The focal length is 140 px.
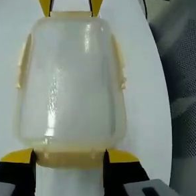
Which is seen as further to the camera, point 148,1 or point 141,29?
point 148,1

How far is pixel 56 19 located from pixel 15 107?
6.62 inches

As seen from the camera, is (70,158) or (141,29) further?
(141,29)

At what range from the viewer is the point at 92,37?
0.202m

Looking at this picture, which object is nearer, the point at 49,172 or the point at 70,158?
the point at 70,158

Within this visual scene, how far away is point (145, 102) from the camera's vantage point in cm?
23.8

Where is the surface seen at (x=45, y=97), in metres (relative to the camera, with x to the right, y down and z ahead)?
(-0.074, 0.000, 0.189)

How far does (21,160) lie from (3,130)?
171 mm

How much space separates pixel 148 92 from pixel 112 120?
0.095m

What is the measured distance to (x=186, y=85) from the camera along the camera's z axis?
0.235 metres

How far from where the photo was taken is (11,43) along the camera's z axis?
27.5 cm

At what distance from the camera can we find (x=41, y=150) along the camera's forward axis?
10.9 centimetres

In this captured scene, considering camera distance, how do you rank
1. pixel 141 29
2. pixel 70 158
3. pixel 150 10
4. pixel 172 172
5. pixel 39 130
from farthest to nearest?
1. pixel 150 10
2. pixel 141 29
3. pixel 172 172
4. pixel 39 130
5. pixel 70 158

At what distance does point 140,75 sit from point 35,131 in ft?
0.658

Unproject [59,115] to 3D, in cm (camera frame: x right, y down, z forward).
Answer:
(-5.2, 2.4, 18.6)

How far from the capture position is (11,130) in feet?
0.693

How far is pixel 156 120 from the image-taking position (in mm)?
227

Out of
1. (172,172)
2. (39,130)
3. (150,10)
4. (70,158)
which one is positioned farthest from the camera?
(150,10)

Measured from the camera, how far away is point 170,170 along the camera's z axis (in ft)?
0.659

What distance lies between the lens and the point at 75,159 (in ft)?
0.377

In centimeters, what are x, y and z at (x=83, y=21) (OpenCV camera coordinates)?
(-1.9, -11.4, 19.1)

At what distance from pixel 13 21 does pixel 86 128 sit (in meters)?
0.355

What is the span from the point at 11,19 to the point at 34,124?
33.0 centimetres
